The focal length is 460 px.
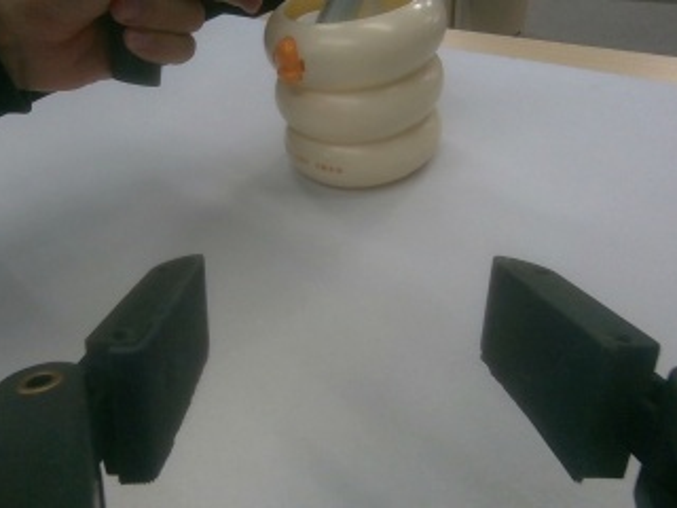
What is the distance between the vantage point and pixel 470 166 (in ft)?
0.984

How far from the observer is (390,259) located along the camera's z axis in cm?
24.7

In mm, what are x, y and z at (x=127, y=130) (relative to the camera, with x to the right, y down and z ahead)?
(-183, -108, 386)

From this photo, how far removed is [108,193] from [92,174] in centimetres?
3.7

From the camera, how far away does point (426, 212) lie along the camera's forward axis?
0.272 meters

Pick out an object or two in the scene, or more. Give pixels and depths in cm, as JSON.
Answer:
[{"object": "pen holder", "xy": [360, 96], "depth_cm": 24.8}]

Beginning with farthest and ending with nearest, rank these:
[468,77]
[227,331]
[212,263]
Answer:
1. [468,77]
2. [212,263]
3. [227,331]

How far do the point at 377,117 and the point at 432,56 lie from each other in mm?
46

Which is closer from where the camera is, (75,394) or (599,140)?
(75,394)

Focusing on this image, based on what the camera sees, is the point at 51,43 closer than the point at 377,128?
Yes

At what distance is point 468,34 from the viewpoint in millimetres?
511

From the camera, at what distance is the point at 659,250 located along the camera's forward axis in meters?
0.234

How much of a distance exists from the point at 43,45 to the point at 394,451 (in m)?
0.233

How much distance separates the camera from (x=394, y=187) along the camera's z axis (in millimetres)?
292

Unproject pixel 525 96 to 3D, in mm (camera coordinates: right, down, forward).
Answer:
(140, -119, 357)

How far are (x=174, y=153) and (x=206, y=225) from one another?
0.333 feet

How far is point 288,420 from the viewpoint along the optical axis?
0.614 ft

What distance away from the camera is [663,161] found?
0.284 m
